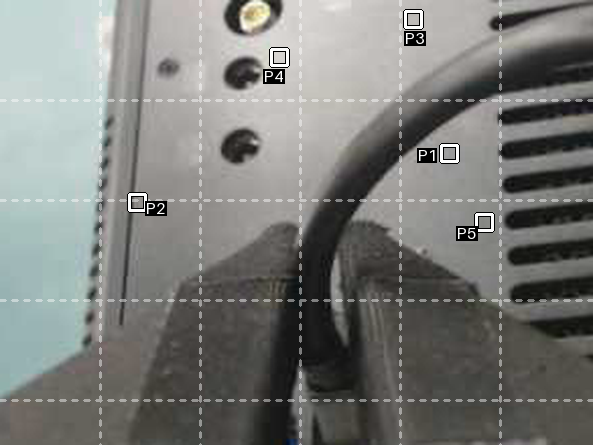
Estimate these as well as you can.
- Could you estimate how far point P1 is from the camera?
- 0.200 m
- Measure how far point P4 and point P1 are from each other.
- 0.034 m
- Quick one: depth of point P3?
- 0.213 m
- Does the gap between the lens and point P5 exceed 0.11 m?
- yes
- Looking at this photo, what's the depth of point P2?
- 0.207 m
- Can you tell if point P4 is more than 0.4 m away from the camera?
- no
